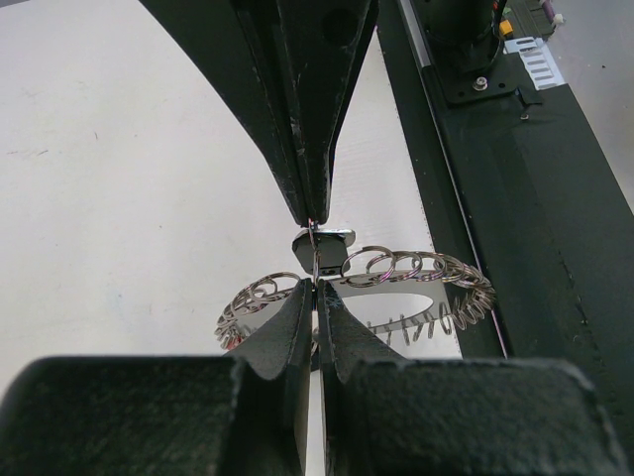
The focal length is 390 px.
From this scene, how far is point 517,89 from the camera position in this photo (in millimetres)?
387

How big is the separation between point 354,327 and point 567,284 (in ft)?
0.95

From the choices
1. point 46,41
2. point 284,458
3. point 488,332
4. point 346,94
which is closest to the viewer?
point 284,458

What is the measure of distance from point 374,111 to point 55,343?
38.6cm

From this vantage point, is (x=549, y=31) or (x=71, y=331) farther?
(x=549, y=31)

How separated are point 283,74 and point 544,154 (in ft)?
1.13

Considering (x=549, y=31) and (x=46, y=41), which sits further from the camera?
(x=46, y=41)

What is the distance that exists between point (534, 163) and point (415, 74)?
159 mm

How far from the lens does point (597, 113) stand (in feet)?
1.20

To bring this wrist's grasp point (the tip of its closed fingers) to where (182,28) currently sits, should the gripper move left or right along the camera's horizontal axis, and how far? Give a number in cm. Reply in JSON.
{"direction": "left", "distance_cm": 2.8}

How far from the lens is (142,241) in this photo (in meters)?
0.39

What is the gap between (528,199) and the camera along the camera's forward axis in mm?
345

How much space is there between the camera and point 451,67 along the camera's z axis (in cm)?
40.2

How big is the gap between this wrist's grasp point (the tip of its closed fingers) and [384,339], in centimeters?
19.1

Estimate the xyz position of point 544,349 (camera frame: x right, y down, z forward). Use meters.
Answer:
(0.175, 0.082, 0.300)

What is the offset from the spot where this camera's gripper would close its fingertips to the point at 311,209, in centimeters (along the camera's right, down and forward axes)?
(-0.1, -2.9, -1.1)

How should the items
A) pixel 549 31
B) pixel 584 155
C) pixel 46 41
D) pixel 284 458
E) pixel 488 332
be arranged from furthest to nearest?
pixel 46 41 → pixel 549 31 → pixel 584 155 → pixel 488 332 → pixel 284 458

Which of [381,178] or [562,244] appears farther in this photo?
[381,178]

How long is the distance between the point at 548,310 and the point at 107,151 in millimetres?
471

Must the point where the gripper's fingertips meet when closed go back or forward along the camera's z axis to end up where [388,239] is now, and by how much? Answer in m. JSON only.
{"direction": "forward", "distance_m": 0.204}

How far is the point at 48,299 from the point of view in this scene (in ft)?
1.24

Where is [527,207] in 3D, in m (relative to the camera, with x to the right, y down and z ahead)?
(0.185, -0.032, 0.342)

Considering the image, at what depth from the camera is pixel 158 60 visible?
480 mm

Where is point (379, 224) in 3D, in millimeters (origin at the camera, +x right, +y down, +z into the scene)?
(56, -18, 360)

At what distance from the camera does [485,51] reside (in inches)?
15.74

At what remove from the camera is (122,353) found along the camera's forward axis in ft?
1.14

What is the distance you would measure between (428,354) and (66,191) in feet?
1.35
